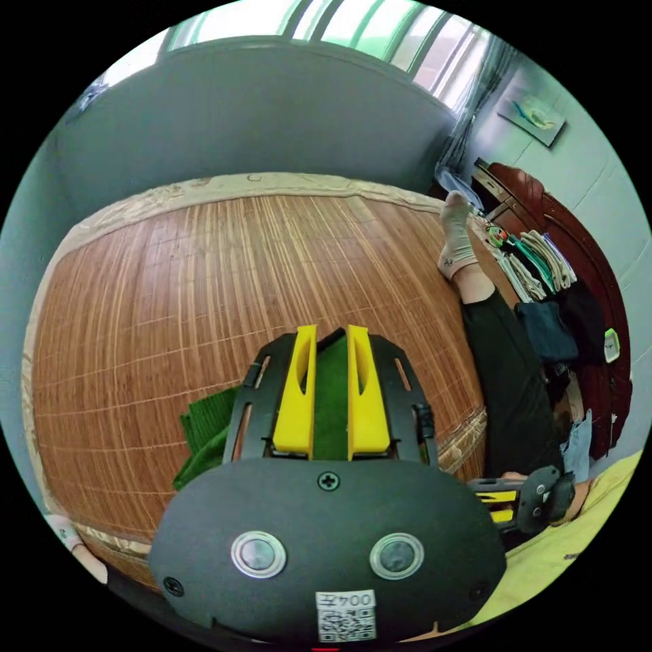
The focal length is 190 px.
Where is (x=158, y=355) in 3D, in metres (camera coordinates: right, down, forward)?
(-0.254, 0.035, 0.219)

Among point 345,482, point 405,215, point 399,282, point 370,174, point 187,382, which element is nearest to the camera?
point 345,482

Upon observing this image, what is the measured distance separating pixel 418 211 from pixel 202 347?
0.86 m

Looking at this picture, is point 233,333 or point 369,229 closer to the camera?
point 233,333

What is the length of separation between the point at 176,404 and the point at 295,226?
416 mm

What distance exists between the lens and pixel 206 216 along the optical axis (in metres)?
0.35

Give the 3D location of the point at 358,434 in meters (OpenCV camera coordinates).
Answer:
(0.012, 0.038, 0.065)

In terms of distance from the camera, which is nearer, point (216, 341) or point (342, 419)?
point (342, 419)

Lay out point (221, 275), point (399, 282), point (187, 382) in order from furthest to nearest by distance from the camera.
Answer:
point (399, 282) > point (221, 275) > point (187, 382)

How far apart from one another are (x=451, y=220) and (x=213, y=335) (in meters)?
0.59

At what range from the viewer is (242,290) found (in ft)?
0.98

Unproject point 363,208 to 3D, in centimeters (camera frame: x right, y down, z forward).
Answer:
(11.2, -37.5, 50.9)

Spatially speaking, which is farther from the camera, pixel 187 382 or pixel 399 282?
pixel 399 282

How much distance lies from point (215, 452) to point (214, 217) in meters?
0.47

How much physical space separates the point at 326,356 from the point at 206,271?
263mm

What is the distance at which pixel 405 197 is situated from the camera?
661mm

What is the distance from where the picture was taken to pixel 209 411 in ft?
0.64

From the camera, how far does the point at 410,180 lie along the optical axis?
1.29 meters

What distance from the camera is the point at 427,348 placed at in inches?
13.80

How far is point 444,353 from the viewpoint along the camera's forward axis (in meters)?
0.36

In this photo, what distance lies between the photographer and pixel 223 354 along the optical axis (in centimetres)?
25.1

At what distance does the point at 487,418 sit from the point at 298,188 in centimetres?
78.8

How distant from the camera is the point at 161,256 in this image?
0.28 meters
